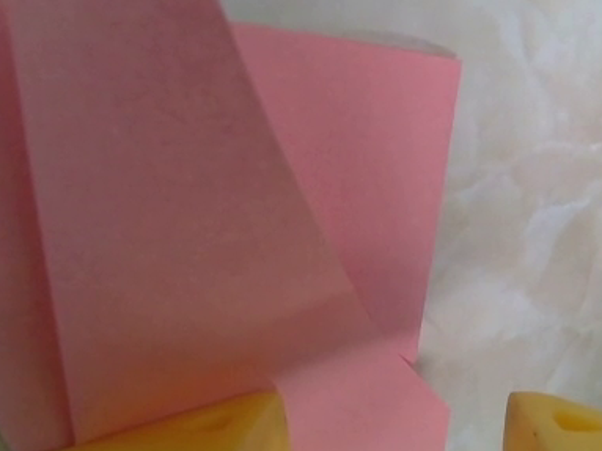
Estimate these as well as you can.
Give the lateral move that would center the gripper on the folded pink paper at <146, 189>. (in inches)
Left: 1.1 in
